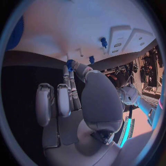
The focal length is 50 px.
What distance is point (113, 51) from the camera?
13.0cm

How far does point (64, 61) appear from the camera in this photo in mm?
159

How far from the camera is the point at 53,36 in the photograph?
0.059 meters

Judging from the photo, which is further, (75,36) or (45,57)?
(45,57)

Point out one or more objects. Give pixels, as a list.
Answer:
- board (69, 28)

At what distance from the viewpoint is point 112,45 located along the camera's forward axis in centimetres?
10.1

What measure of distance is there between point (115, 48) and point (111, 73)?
1.509 metres

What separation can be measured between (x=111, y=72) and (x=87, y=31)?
1611 mm

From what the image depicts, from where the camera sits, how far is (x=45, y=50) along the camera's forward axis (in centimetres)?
8.0

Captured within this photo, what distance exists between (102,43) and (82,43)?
1.98 inches

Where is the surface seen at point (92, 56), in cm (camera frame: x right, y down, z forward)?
(4.3, -8.3, 17.0)

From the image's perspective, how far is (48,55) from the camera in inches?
4.01

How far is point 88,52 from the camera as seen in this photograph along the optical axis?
0.479ft

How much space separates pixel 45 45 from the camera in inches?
2.64

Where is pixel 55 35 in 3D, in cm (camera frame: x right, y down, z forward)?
(-4.7, -6.9, 6.0)

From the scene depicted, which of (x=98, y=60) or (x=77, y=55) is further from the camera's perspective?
(x=98, y=60)
